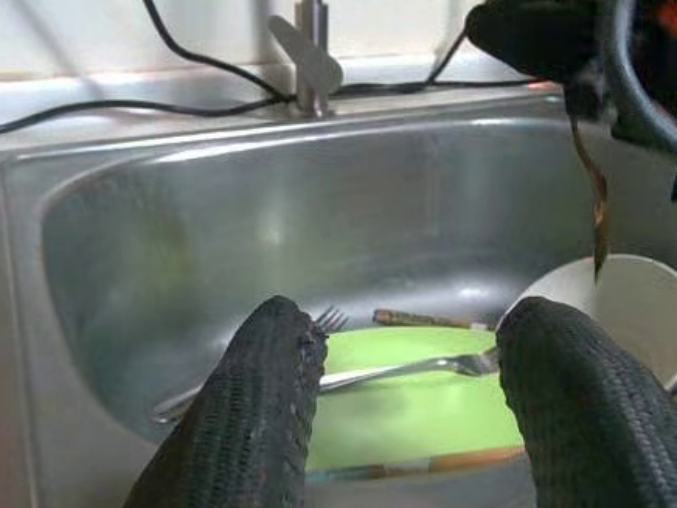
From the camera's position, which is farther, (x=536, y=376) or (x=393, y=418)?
(x=393, y=418)

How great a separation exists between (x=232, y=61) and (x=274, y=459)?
0.549 metres

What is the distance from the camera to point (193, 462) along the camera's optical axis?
0.064 m

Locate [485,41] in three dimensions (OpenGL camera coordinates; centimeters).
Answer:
(4.8, 7.0, -20.9)

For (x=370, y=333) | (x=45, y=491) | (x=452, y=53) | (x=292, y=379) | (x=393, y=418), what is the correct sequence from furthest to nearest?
(x=452, y=53)
(x=370, y=333)
(x=393, y=418)
(x=45, y=491)
(x=292, y=379)

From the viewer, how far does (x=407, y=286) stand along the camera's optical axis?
0.596m

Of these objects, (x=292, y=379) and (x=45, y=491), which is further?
(x=45, y=491)

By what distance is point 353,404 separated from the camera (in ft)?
1.528

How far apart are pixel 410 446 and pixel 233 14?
1.278ft

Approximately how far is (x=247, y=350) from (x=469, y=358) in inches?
17.51

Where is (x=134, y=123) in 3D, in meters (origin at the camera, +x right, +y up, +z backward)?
(-0.167, 0.106, -0.525)

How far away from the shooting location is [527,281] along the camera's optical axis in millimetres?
596

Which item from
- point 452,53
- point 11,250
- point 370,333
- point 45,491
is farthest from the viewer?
point 452,53

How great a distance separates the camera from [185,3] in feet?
1.753

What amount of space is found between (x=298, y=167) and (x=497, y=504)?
388 millimetres

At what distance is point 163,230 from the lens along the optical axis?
0.461m

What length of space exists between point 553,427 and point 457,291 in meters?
0.533

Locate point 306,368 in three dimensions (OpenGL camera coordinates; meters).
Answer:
(-0.004, -0.016, -0.088)

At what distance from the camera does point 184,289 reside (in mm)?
482

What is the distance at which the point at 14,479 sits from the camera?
16.8 cm

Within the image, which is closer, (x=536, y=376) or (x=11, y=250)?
(x=536, y=376)

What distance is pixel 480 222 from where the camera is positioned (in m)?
0.603

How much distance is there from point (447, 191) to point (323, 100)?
14.4 cm
